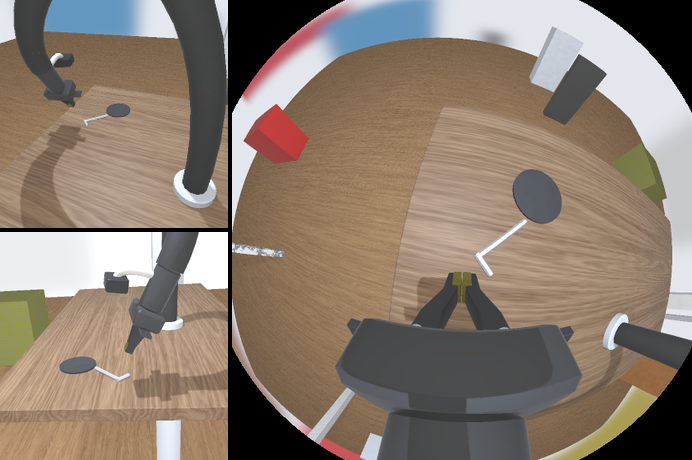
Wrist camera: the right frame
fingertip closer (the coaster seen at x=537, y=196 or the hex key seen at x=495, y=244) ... hex key
